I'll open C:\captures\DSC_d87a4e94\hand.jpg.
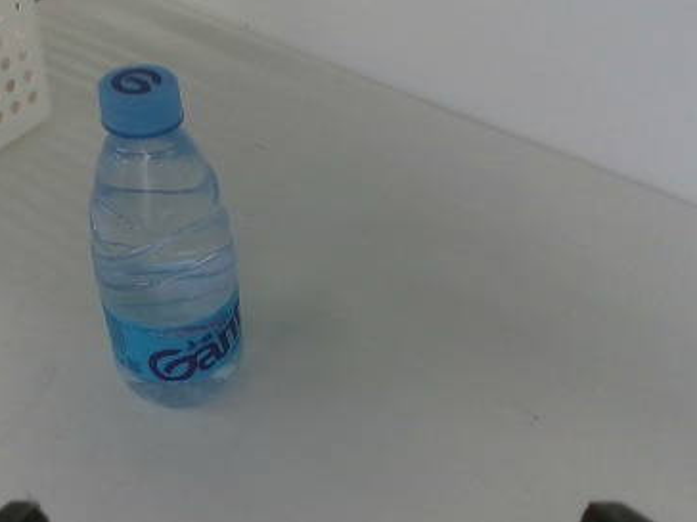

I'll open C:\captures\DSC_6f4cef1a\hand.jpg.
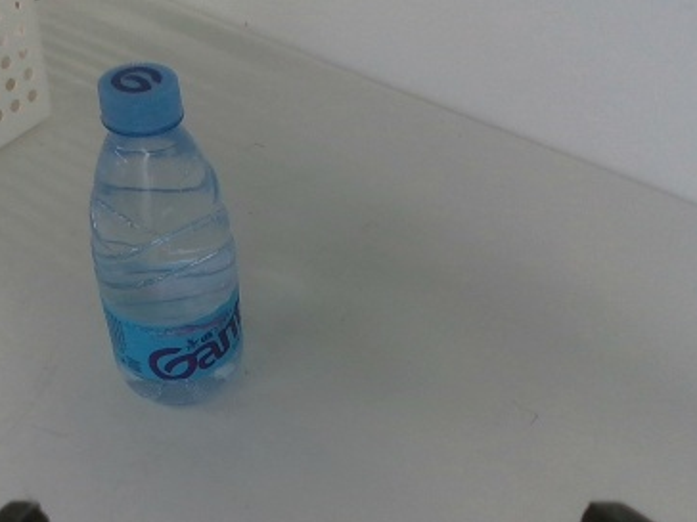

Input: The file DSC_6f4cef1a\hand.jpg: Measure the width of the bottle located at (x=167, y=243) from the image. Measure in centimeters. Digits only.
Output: 6.0
